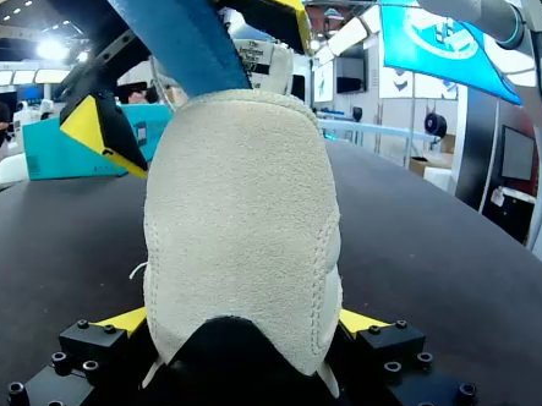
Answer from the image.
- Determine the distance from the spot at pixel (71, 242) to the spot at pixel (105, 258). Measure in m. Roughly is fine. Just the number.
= 0.06
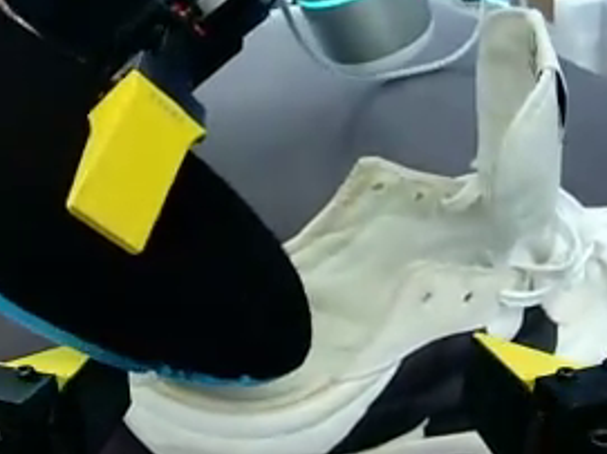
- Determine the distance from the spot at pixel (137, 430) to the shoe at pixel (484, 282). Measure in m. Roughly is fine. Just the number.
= 0.14
